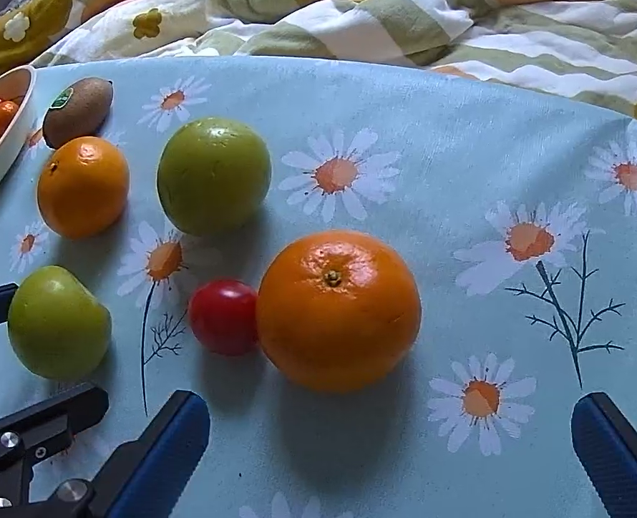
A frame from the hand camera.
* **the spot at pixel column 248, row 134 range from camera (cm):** 18.8
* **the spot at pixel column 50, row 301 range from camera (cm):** 16.5
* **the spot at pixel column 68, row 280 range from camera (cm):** 17.5
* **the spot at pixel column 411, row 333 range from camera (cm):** 14.2
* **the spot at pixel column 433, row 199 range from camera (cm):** 20.0
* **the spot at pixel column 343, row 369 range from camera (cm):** 13.8
